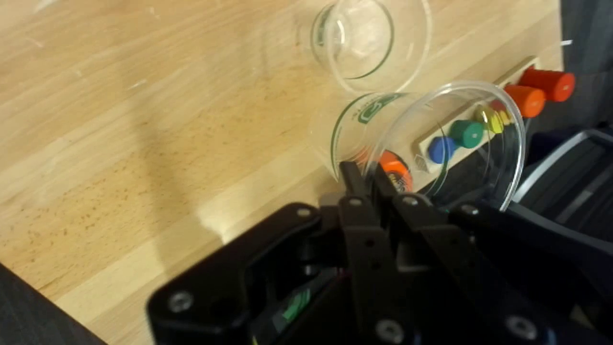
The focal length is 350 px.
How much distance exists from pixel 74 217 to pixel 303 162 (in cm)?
23.6

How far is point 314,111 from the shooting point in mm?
393

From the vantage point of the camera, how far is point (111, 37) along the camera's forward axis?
0.31 metres

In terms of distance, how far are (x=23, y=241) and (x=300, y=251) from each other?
34.1 centimetres

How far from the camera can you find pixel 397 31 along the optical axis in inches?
15.82

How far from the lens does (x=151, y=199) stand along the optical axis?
356mm

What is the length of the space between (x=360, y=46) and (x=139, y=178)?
0.27 metres

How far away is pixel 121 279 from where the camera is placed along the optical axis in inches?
14.54

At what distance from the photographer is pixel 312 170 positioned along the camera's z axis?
414 mm

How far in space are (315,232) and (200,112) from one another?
269 millimetres

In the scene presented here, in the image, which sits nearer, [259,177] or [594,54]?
[259,177]

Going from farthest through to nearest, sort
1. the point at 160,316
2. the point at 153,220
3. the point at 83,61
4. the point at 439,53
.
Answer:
the point at 439,53
the point at 153,220
the point at 83,61
the point at 160,316

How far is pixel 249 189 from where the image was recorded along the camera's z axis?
15.42 inches

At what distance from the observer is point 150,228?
1.197 ft

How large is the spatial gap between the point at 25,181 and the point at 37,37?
0.13 meters

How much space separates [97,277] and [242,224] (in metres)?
0.15

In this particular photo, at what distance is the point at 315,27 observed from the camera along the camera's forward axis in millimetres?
366

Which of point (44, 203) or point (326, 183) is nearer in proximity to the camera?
point (44, 203)

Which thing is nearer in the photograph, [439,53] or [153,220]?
[153,220]

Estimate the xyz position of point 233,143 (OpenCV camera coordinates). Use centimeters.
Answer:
(-7.8, -3.1, 37.1)

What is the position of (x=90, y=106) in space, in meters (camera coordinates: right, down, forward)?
(-0.195, -0.061, 0.317)

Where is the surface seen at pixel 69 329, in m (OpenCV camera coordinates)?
(-0.824, 0.540, 1.218)

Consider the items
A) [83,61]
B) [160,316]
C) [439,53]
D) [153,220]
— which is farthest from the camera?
[439,53]
